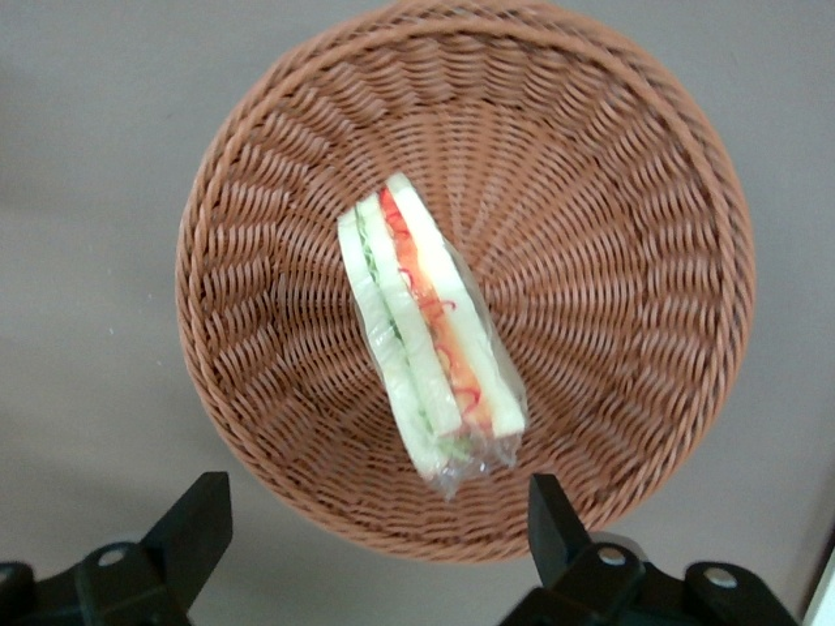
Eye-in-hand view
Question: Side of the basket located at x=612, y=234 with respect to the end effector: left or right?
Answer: right

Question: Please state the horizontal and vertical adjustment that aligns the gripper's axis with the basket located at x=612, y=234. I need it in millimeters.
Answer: 122 mm right, 79 mm up.

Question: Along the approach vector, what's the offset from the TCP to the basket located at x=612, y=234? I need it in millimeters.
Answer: 137 mm forward.

